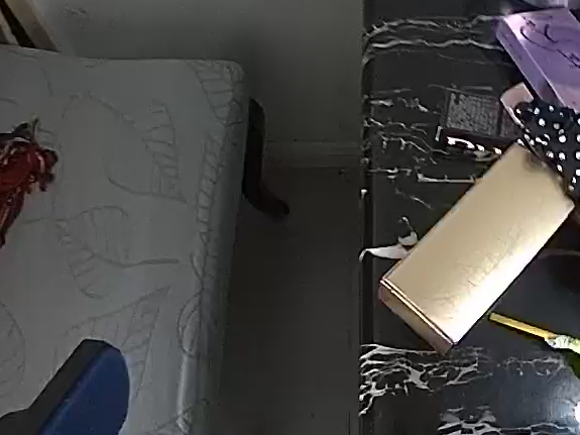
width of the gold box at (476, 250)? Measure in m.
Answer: 0.043
